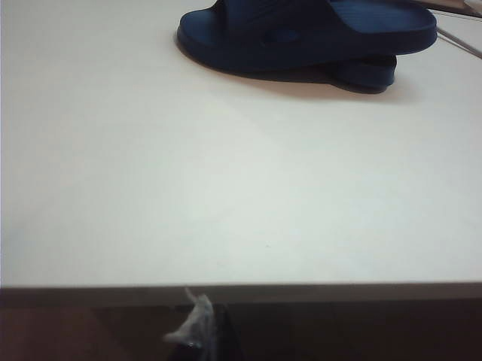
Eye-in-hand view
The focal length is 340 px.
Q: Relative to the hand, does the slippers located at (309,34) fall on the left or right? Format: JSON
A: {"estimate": "right"}
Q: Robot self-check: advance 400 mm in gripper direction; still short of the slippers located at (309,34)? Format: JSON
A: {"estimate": false}
